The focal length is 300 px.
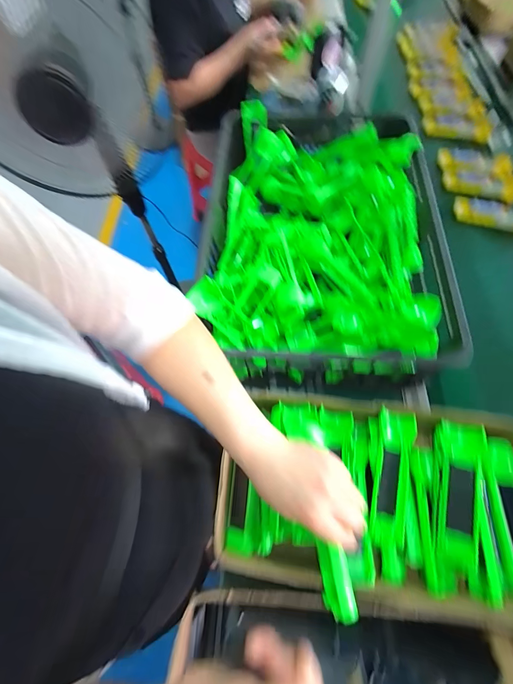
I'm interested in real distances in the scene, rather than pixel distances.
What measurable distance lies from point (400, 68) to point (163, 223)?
0.88m

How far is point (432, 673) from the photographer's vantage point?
1.167 feet

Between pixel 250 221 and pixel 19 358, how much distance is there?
567 millimetres

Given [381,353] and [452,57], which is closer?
[381,353]

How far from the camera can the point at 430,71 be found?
814mm

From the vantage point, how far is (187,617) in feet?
1.15

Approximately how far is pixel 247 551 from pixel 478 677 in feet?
0.97

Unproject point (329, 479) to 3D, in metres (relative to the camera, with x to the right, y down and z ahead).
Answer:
(0.065, 0.123, 0.270)

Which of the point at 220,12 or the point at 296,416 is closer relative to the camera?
the point at 296,416

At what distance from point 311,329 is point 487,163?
61.4 centimetres

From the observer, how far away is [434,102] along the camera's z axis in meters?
0.87

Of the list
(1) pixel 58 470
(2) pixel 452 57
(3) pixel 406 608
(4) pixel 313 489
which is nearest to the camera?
(1) pixel 58 470

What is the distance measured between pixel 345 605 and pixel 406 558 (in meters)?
0.17

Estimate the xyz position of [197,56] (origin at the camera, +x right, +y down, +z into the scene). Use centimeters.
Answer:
(-17.0, -82.9, 87.5)

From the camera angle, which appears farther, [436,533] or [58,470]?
[436,533]

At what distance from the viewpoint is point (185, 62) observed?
839 millimetres

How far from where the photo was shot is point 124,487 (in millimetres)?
269

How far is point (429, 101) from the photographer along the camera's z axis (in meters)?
0.87

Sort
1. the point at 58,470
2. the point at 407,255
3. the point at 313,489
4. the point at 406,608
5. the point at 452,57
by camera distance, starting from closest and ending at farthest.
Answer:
the point at 58,470, the point at 313,489, the point at 406,608, the point at 407,255, the point at 452,57

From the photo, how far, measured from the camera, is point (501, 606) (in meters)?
0.35

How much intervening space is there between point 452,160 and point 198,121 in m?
0.88

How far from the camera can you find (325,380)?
49.6 centimetres

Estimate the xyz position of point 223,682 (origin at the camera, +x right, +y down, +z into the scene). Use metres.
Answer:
(-0.023, 0.235, 0.208)
